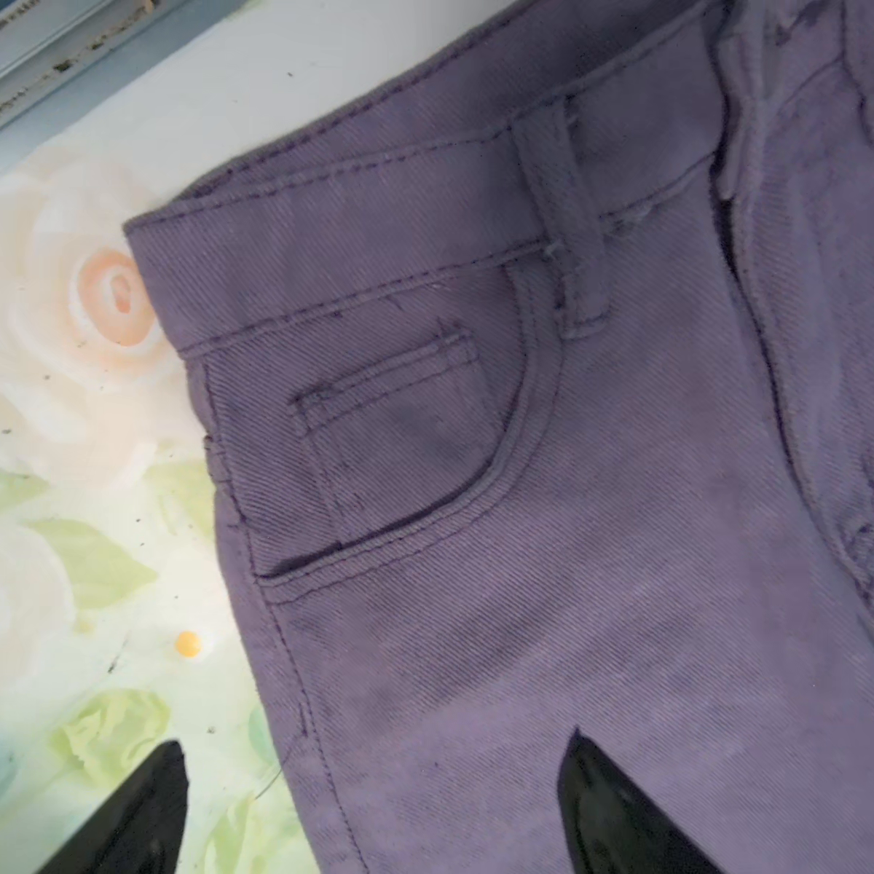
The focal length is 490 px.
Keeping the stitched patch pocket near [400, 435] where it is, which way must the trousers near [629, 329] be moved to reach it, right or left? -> left
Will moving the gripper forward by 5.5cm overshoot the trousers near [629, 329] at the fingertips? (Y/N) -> N
